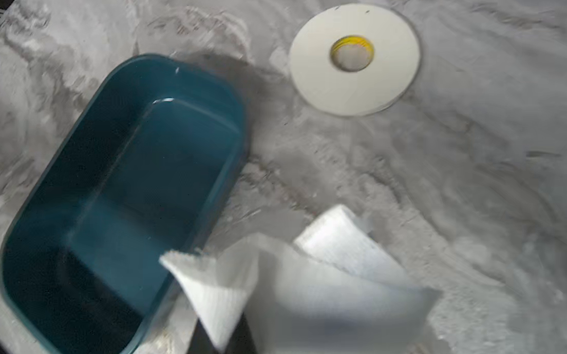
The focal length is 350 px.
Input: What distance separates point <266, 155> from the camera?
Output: about 34.4 cm
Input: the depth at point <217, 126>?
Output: about 35.4 cm
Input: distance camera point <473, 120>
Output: about 32.8 cm
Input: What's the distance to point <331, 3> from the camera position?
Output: about 38.1 cm
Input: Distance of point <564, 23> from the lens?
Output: about 34.0 cm
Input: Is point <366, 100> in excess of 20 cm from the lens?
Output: yes
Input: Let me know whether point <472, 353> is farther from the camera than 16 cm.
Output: yes
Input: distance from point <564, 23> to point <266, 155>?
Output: about 28.9 cm
